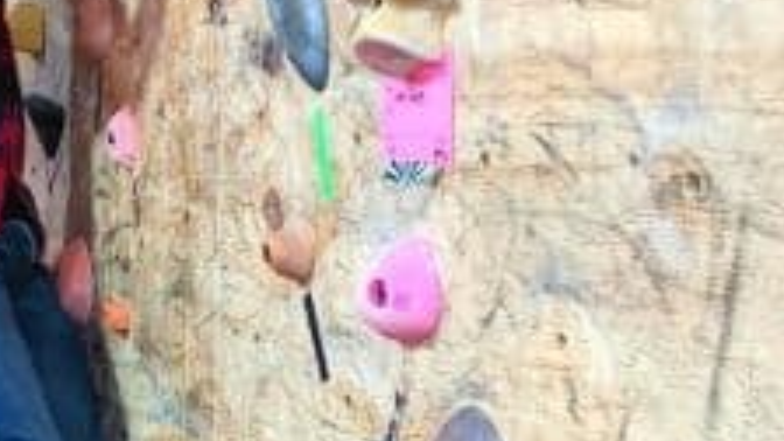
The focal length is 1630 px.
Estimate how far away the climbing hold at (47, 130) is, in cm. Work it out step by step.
Opposite edges: (40, 91), (50, 161)
Actual span ~ 8.8 cm
Span in the image = sqrt((50 - 40)**2 + (161 - 91)**2) = 71 px
Depth = focal length * actual span / span in the image = 1630 * 8.8 / 71 = 202.0 cm
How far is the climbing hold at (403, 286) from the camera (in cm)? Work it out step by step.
Opposite edges: (406, 238), (406, 347)
Actual span ~ 7.0 cm
Span in the image = 347 - 238 = 109 px
Depth = focal length * actual span / span in the image = 1630 * 7.0 / 109 = 104.7 cm
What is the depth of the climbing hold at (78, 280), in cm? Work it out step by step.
Opposite edges: (75, 237), (82, 324)
Actual span ~ 10.1 cm
Span in the image = sqrt((82 - 75)**2 + (324 - 237)**2) = 87 px
Depth = focal length * actual span / span in the image = 1630 * 10.1 / 87 = 189.2 cm
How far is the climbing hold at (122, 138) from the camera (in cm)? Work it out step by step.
Opposite edges: (124, 104), (124, 171)
Actual span ~ 6.9 cm
Span in the image = 171 - 104 = 67 px
Depth = focal length * actual span / span in the image = 1630 * 6.9 / 67 = 167.9 cm
